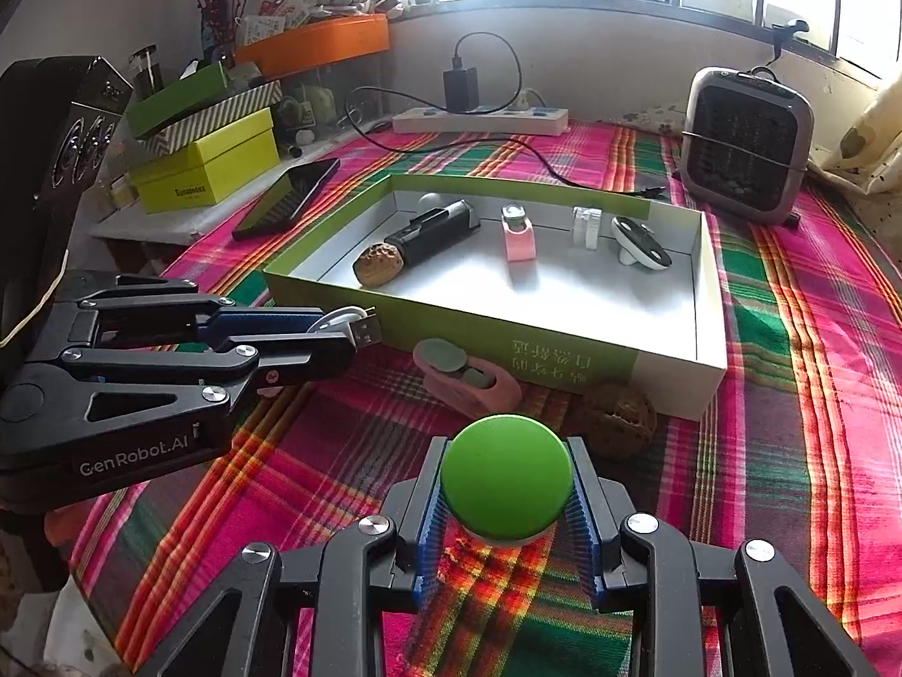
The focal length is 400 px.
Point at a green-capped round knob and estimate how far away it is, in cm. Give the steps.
Position in the image: (507, 476)
Endpoints: (461, 523), (552, 431)
Apparent span = √((552 - 461)² + (523 - 431)²) = 129 px
Real span ≈ 3.2 cm
Distance from the camera = focal length × real span / apparent span = 400 × 3.2 / 129 = 9.9 cm
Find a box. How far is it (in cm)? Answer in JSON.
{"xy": [213, 167], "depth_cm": 37.9}
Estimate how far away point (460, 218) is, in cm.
25.7
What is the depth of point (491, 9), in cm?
48.4
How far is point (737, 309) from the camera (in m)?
0.21
